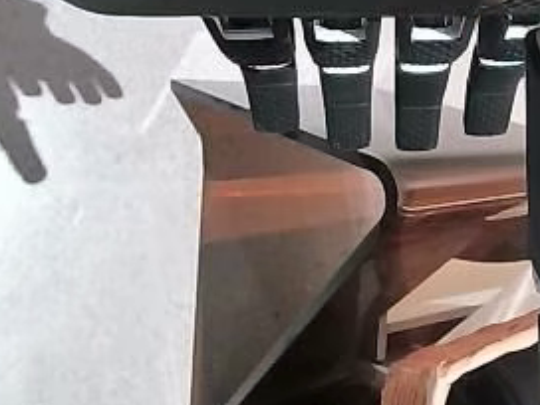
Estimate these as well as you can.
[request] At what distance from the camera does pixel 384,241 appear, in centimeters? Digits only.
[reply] 37.3
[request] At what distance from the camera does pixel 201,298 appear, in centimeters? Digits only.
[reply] 62.3
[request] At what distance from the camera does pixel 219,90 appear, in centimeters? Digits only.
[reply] 56.9
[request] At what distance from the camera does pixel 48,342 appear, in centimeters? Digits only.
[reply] 55.6
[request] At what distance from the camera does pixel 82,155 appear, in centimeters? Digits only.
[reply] 55.2
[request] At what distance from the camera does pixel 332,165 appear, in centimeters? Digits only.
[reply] 42.6
